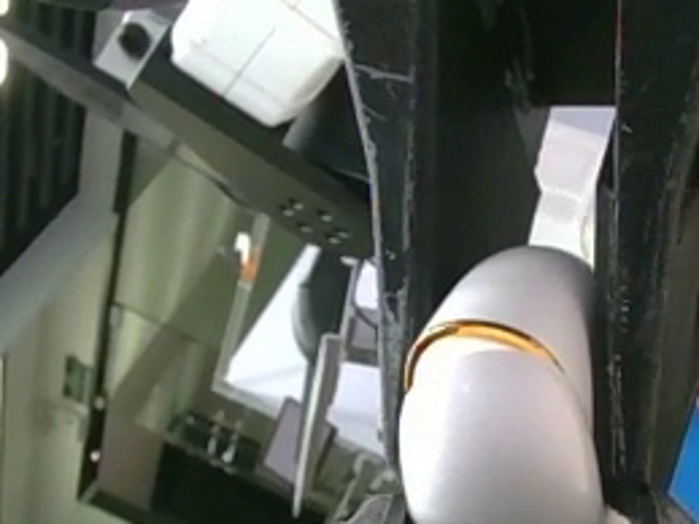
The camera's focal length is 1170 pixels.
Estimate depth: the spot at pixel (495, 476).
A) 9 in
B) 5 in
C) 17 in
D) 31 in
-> B
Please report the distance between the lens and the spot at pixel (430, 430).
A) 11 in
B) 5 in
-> B
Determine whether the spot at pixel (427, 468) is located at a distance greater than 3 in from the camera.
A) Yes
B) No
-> A
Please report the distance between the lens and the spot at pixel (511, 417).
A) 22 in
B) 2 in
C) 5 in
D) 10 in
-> C
